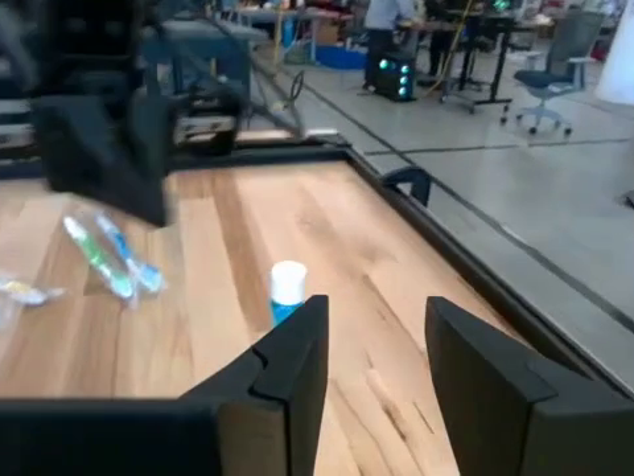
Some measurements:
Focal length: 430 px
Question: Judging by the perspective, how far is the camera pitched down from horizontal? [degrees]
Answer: 30

